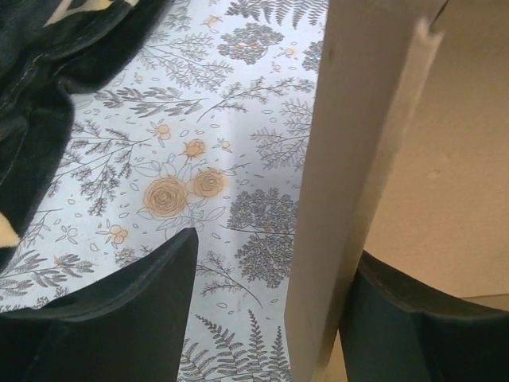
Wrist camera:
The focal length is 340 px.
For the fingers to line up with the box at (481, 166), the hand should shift 4 inches to the right.
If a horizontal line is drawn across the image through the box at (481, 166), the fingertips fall below it.
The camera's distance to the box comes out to 7 inches.
